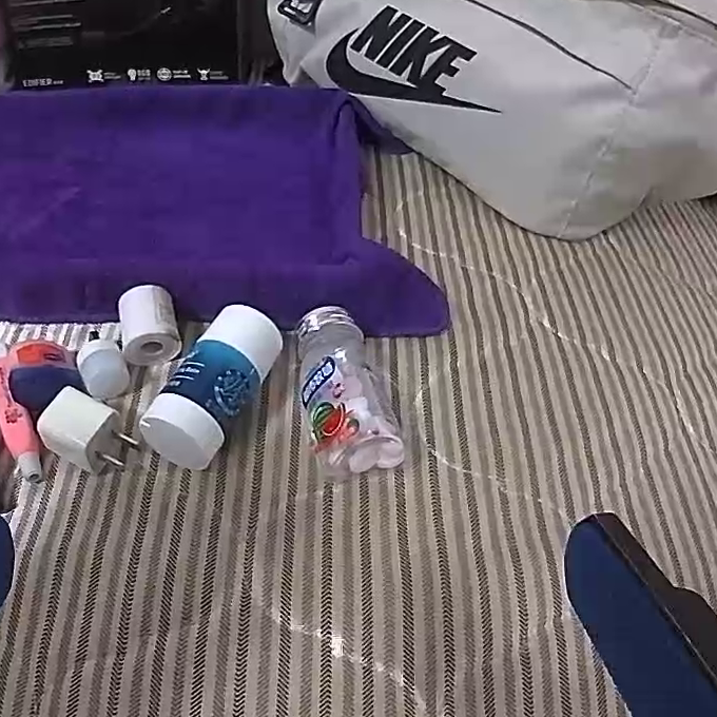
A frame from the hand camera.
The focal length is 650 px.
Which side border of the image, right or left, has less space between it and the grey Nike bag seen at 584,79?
right
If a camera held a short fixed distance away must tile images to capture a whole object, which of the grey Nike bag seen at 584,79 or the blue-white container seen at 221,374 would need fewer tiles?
the blue-white container
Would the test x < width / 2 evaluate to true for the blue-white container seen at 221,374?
yes
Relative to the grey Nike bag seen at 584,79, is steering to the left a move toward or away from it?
away from
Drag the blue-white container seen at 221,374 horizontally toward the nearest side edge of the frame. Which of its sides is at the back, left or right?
right
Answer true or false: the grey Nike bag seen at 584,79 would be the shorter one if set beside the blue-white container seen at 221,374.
false
